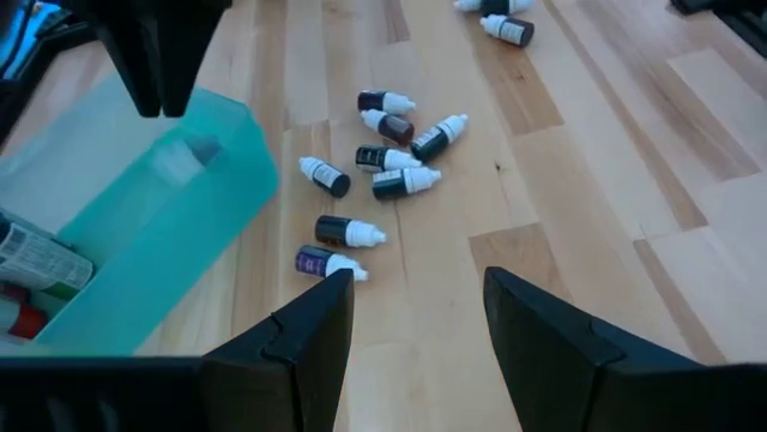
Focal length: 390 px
Q1. fingertips to the narrow white cap seen at x=398, y=103, forward component along the gripper's axis only? No need to be exact.
A1. 228mm

Q2. How far forward until the jaws are level with the small bottle seen at x=318, y=169? No need to be exact.
A2. 186mm

Q3. Along the gripper frame's vertical axis, how far is the narrow white cap seen at x=398, y=103 from where the gripper points? No need to be exact.
A3. 36mm up

Q4. How far left or right of the fingertips is the small bottle seen at x=318, y=169? No need to be exact.
A4. 61mm left

Q5. teleop check: sideways distance from claw to the narrow white cap seen at x=398, y=103? No need to be exact.
A5. 1mm left

